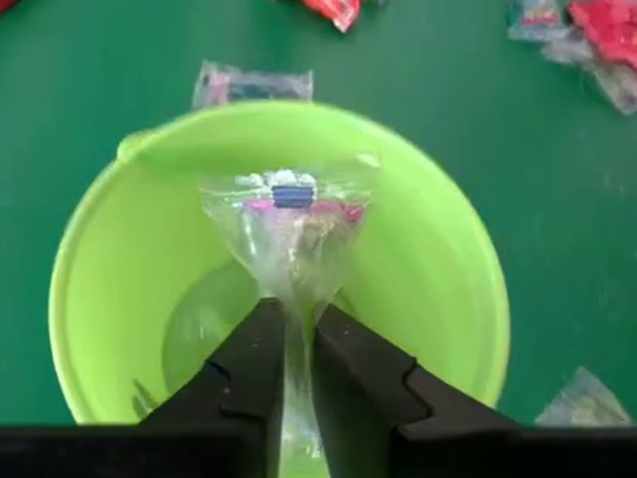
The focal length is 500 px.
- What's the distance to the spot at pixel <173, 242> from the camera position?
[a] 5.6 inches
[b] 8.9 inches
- b
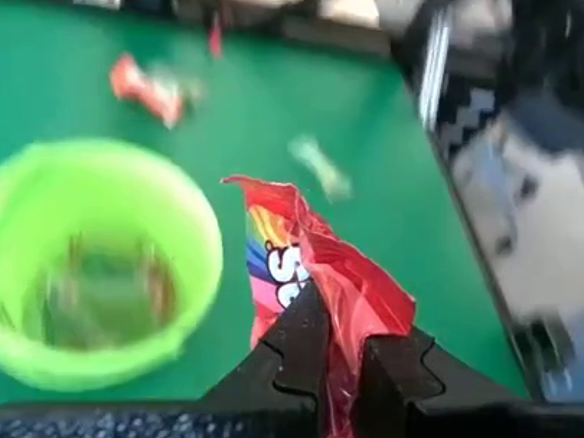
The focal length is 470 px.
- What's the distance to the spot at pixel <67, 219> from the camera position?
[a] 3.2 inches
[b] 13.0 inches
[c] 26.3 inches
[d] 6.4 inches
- b
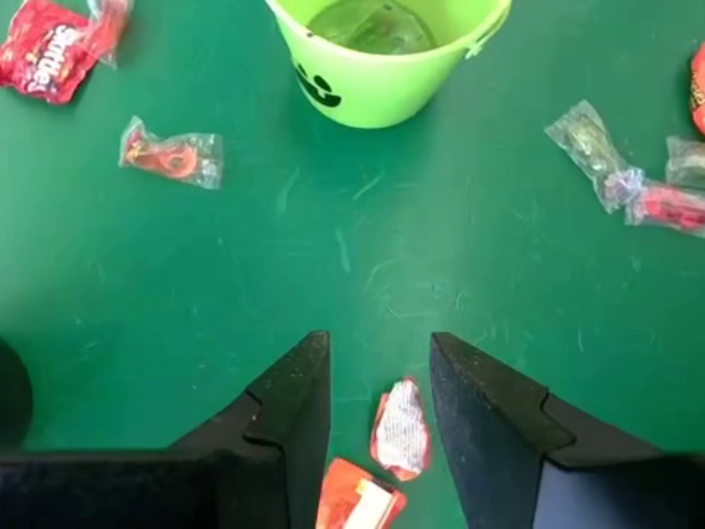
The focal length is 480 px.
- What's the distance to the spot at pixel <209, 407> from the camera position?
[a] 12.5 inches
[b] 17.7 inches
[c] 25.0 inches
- a
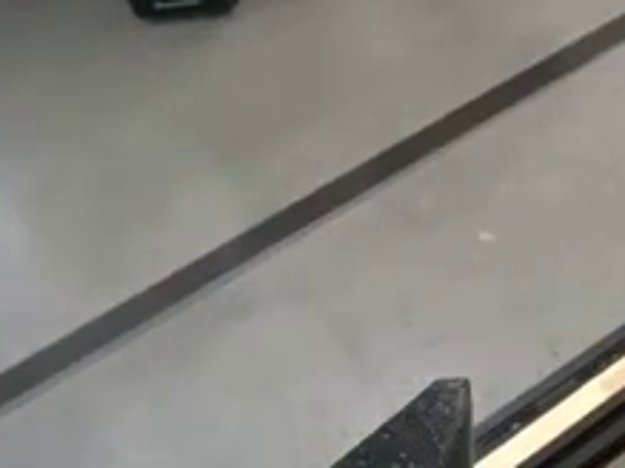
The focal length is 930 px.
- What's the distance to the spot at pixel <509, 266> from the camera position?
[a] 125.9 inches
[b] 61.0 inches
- b
